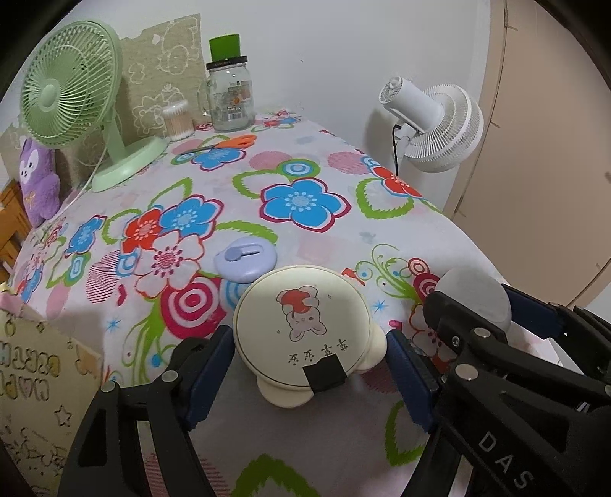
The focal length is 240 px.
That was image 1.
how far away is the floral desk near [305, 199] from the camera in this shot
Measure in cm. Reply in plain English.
The depth of the floral desk near [305, 199] is 21.6 centimeters.
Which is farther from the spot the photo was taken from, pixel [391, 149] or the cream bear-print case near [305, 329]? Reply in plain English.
Depth comparison of pixel [391, 149] and the cream bear-print case near [305, 329]: the farther is pixel [391, 149].
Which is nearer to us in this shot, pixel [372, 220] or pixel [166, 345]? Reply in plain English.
Measured from the camera, the closer of pixel [372, 220] and pixel [166, 345] is pixel [166, 345].
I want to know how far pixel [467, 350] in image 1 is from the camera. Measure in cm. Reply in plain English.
Along the camera's viewing axis, pixel [467, 350] in image 1 is 6.5 centimeters out.
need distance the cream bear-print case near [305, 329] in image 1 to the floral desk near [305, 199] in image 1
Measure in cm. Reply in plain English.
The straight-line distance between the cream bear-print case near [305, 329] in image 1 and the floral desk near [305, 199] in image 1 is 13.8 centimeters.
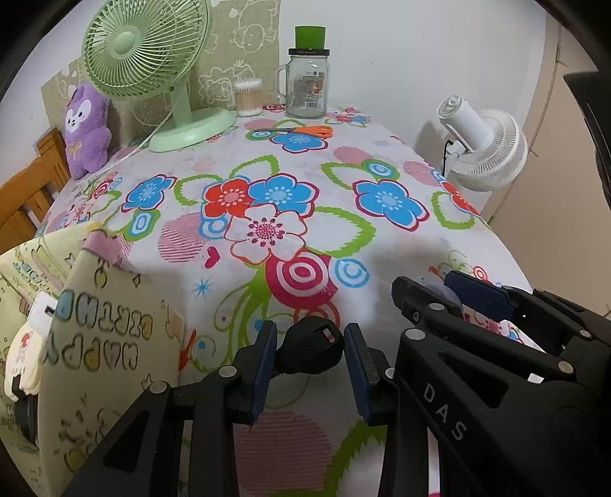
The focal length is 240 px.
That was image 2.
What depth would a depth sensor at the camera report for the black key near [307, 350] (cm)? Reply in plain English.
The camera depth at the black key near [307, 350] is 11.6 centimeters.
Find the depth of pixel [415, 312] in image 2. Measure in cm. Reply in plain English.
Pixel [415, 312] in image 2 lies at roughly 10.5 centimeters from the camera.
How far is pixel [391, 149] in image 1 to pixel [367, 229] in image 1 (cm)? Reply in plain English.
The distance from pixel [391, 149] in image 1 to pixel [367, 229] in image 1 is 71.2 centimeters.
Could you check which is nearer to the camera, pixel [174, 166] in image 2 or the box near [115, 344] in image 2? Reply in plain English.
In the comparison between pixel [174, 166] in image 2 and the box near [115, 344] in image 2, the closer to the camera is the box near [115, 344] in image 2.
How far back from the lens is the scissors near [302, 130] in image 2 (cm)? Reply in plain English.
As far as I can tell, the scissors near [302, 130] in image 2 is 33.4 centimeters from the camera.
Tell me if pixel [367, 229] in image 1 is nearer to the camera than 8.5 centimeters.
No.
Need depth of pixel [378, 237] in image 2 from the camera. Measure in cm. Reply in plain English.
Pixel [378, 237] in image 2 sits 19.8 centimeters from the camera.
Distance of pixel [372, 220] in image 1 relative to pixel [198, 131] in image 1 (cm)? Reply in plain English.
Measured point to point, pixel [198, 131] in image 1 and pixel [372, 220] in image 1 are 40.6 centimeters apart.
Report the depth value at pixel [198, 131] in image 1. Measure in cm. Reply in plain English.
Seen from the camera, pixel [198, 131] in image 1 lies at a depth of 38.1 centimeters.
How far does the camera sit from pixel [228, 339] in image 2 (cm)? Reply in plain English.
The z-distance from the camera to pixel [228, 339] in image 2 is 14.2 centimeters.
